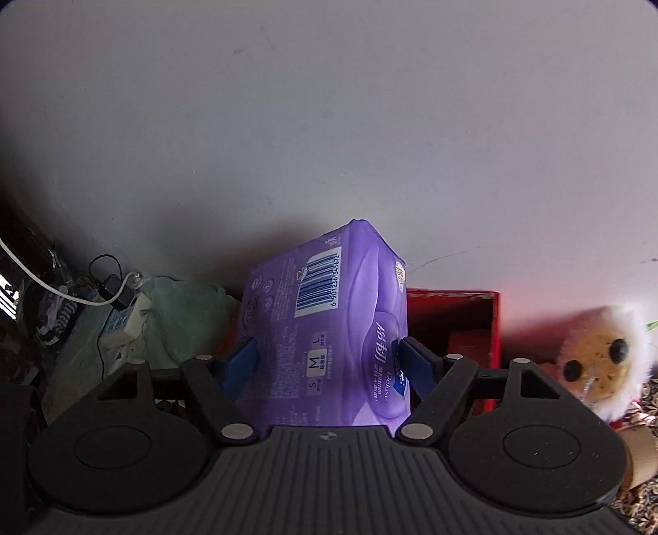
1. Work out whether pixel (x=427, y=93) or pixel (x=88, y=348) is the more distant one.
pixel (x=88, y=348)
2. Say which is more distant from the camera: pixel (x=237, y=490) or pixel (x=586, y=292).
pixel (x=586, y=292)
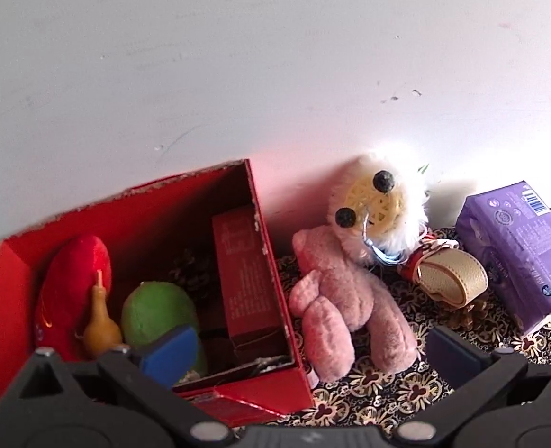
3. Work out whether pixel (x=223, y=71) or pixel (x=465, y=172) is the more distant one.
pixel (x=465, y=172)
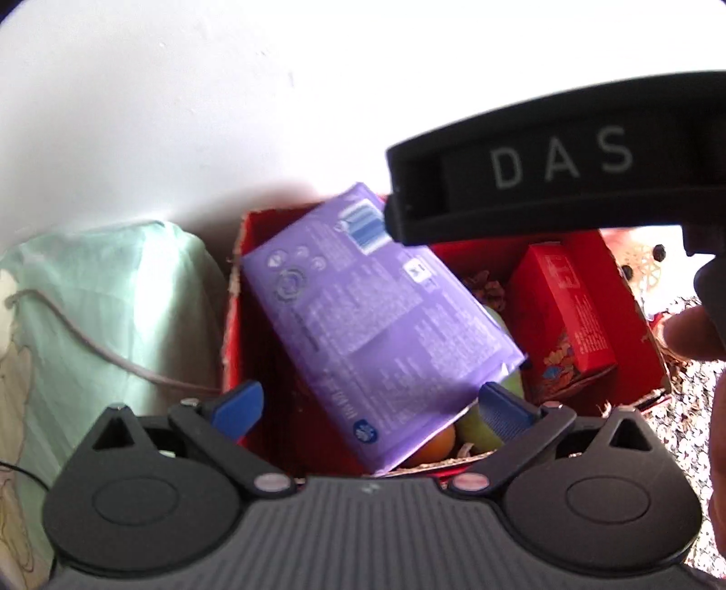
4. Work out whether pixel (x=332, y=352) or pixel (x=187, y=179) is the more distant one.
pixel (x=187, y=179)
